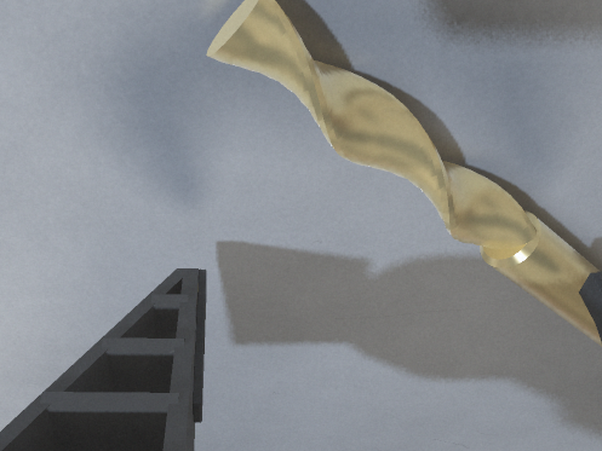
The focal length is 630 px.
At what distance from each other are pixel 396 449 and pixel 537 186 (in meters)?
0.11

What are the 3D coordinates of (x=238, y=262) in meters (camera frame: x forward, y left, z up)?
(0.129, 0.013, -0.008)

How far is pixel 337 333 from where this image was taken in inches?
5.92

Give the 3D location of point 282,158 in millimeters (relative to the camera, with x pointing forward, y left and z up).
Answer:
(112, 3, 12)

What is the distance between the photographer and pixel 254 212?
12.0 centimetres

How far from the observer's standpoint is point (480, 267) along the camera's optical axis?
139 mm

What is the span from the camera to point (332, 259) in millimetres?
132

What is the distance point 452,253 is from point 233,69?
0.06 m

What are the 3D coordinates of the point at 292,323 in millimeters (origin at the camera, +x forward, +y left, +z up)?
(146, 2, -23)

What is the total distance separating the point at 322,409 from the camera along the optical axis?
0.17 meters

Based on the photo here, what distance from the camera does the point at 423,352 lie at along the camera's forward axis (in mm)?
160

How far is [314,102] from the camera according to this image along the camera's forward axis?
0.296 ft

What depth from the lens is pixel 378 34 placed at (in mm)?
97

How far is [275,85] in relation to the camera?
0.10m
